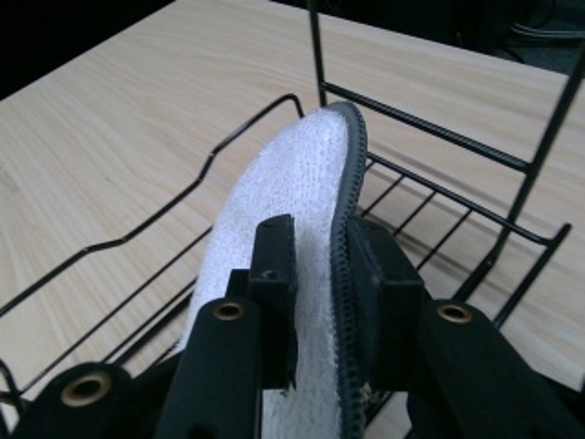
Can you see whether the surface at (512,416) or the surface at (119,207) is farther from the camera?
surface at (119,207)

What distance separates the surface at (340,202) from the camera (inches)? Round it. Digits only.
4

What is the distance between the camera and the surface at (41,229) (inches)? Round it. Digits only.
11

